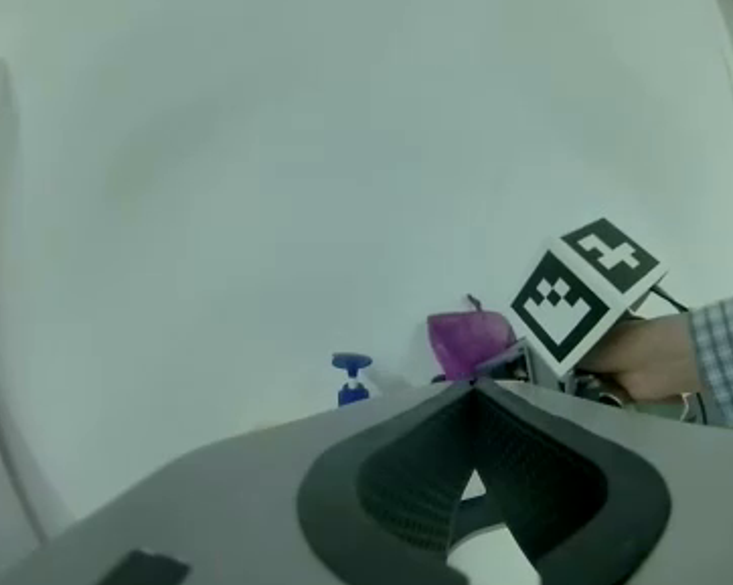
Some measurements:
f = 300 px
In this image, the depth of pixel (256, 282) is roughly 34cm.
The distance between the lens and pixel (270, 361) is 35cm.
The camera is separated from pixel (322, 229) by 33cm.
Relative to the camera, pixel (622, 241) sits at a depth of 14cm.
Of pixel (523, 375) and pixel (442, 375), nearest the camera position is pixel (523, 375).
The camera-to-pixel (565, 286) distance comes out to 15cm.
